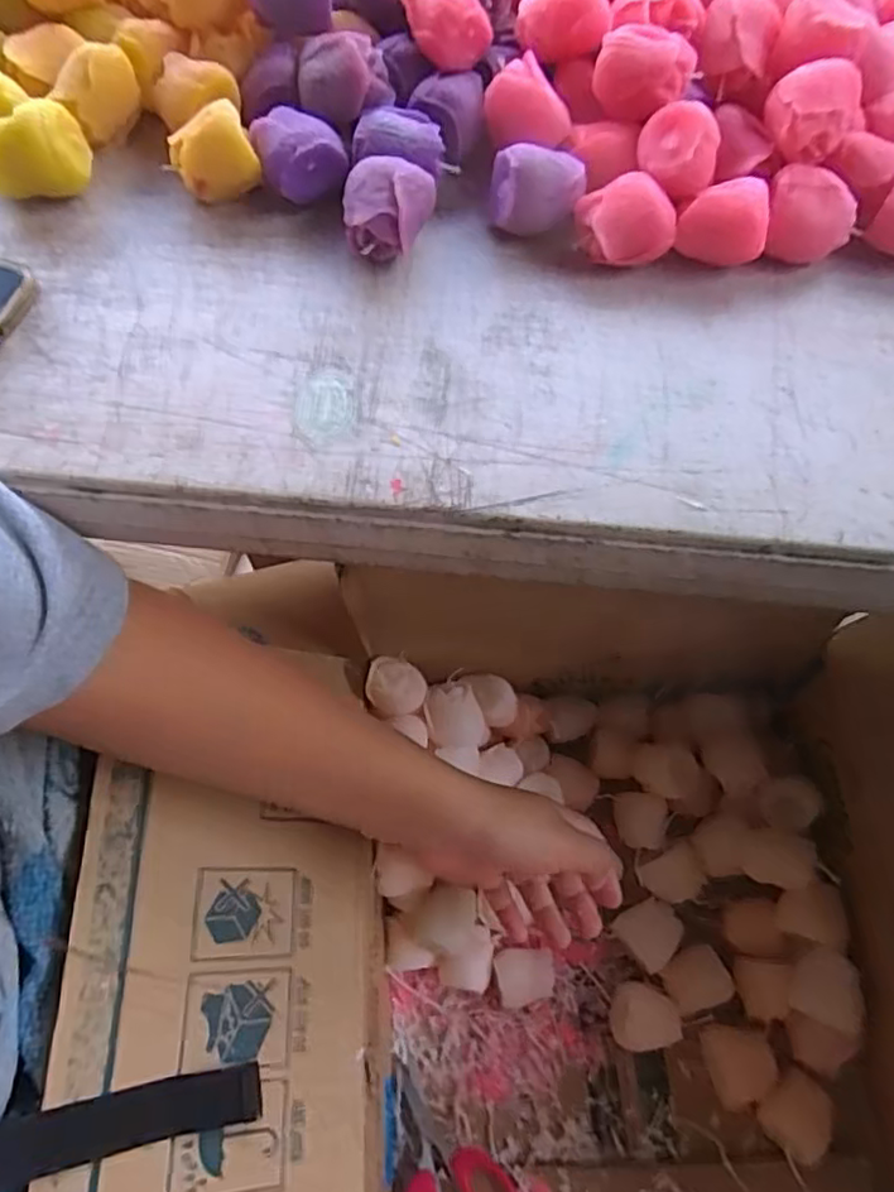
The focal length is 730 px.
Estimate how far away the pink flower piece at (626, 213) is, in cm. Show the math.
Edges: (574, 217), (677, 217)
Physical size ~ 4.8 cm
Apparent size = 677 - 574 = 103 px
Distance from the camera = focal length * physical size / apparent size = 730 * 4.8 / 103 = 34.0 cm
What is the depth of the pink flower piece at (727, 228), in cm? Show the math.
Edges: (677, 222), (769, 222)
Physical size ~ 4.3 cm
Apparent size = 769 - 677 = 92 px
Distance from the camera = focal length * physical size / apparent size = 730 * 4.3 / 92 = 34.1 cm
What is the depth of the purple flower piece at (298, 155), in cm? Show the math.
Edges: (257, 155), (348, 156)
Physical size ~ 4.4 cm
Apparent size = sqrt((348 - 257)**2 + (156 - 155)**2) = 91 px
Distance from the camera = focal length * physical size / apparent size = 730 * 4.4 / 91 = 35.3 cm
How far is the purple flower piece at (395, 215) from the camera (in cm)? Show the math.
Edges: (383, 156), (383, 262)
Physical size ~ 4.9 cm
Apparent size = 262 - 156 = 106 px
Distance from the camera = focal length * physical size / apparent size = 730 * 4.9 / 106 = 33.7 cm
